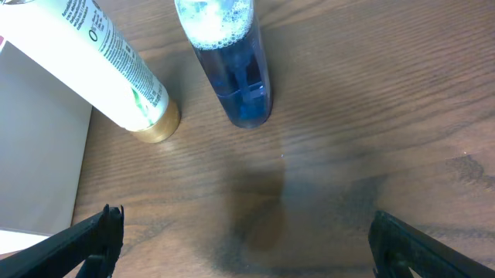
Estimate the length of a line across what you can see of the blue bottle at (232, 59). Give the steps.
True size: about 4.2 cm
Endpoints: (202, 66), (264, 53)
Size in the image = sqrt((264 - 202)^2 + (66 - 53)^2) = 63 px
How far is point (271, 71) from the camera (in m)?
0.24
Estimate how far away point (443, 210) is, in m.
0.16
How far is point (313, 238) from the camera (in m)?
0.17
